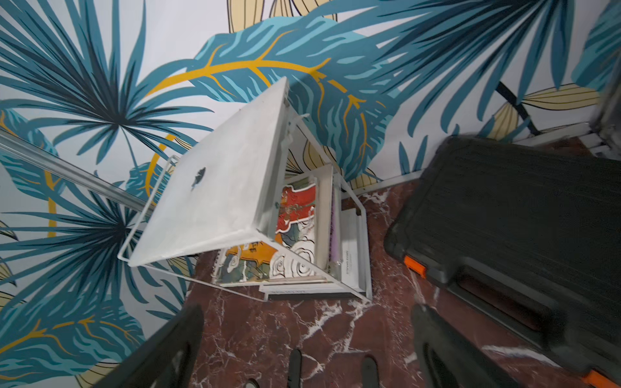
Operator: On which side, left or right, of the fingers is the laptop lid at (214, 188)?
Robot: For the laptop lid at (214, 188), it's left.
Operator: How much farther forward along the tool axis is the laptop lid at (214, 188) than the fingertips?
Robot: Close to 0.180 metres.
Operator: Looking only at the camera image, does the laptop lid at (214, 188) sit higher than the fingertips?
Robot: Yes.
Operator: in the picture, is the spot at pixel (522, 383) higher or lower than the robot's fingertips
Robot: The spot at pixel (522, 383) is lower in the picture.
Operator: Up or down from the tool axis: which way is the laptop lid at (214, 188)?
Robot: The gripper should go down.
